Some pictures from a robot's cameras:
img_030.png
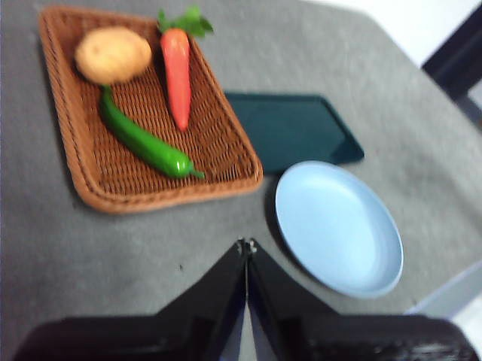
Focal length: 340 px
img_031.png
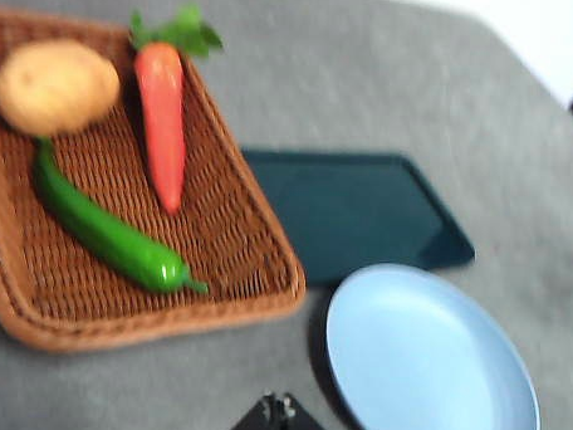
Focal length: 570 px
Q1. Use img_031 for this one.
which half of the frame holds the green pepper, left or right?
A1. left

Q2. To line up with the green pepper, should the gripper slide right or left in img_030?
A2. left

